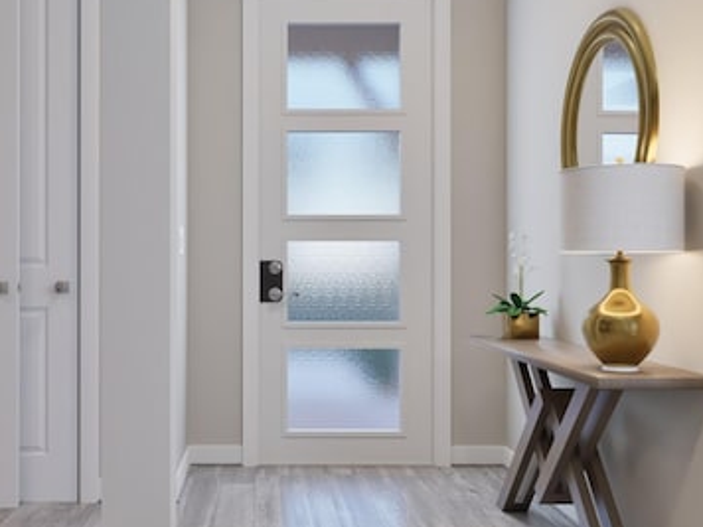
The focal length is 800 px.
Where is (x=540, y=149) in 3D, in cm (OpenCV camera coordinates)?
(80, -49, 358)

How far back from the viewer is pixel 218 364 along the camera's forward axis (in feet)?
12.7

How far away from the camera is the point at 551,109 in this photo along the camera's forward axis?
11.3 feet

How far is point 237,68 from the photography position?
3.90 metres

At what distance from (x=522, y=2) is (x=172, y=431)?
2.64 metres

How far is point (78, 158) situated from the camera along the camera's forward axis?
3196 mm

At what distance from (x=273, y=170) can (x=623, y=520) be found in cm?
214

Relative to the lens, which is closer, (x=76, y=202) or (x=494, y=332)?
(x=76, y=202)

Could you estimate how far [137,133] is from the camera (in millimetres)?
2187

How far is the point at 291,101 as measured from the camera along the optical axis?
156 inches

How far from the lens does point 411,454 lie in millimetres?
3983

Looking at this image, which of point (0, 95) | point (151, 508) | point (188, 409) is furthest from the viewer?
point (188, 409)

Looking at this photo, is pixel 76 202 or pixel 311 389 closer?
pixel 76 202

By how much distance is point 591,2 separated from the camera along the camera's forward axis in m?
3.11

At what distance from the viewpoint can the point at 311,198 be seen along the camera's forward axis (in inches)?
156

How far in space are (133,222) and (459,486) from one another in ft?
6.97

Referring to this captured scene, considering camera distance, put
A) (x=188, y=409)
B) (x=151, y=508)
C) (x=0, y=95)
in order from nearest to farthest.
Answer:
(x=151, y=508), (x=0, y=95), (x=188, y=409)

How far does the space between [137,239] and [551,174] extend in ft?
6.27

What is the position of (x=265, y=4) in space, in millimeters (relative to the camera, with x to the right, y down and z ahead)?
(-427, -1278, 3932)

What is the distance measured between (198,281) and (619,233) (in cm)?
211

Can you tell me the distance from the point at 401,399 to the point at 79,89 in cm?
210

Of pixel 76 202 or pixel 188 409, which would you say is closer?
pixel 76 202

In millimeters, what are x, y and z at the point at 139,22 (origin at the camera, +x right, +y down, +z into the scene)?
(-593, -675, 2185)
